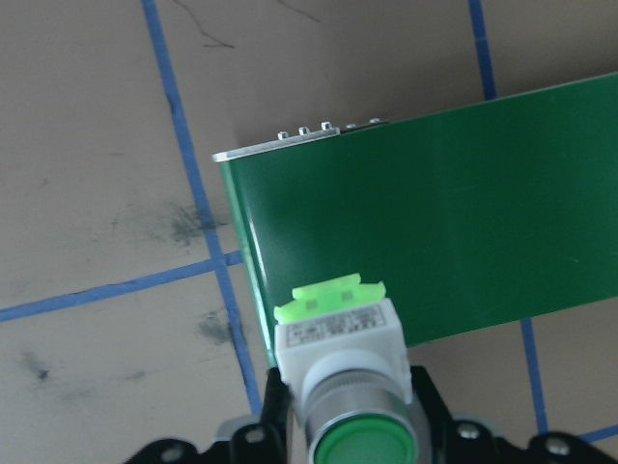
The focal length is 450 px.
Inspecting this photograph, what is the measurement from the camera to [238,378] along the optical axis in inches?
14.87

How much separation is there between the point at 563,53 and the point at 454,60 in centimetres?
8.9

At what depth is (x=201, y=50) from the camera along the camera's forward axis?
339mm

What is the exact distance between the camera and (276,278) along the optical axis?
0.963ft

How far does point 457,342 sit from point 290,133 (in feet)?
0.739

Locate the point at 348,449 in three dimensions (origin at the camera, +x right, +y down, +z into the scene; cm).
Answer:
(0.8, 5.1, 10.4)

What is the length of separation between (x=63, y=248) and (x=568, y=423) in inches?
18.10

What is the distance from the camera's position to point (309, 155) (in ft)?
0.932

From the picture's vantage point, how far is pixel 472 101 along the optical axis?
35.5 centimetres

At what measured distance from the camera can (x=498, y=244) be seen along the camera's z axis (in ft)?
0.975

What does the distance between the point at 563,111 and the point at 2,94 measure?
401 mm

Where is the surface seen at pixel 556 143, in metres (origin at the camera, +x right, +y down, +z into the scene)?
(0.158, -0.056, 0.291)

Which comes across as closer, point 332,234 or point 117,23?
point 332,234

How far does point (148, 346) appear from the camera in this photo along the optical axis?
0.369 m

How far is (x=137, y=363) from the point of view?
371 mm

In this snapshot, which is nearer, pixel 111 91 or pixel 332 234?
pixel 332 234

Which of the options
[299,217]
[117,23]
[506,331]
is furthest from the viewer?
[506,331]

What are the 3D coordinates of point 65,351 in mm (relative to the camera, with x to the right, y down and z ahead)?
(-205, 100, 366)

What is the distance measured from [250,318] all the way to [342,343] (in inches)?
10.29

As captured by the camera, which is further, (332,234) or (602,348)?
(602,348)

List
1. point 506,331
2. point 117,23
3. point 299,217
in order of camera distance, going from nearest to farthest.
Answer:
point 299,217 → point 117,23 → point 506,331

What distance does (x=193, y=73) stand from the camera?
341 millimetres

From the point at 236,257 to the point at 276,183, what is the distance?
101mm
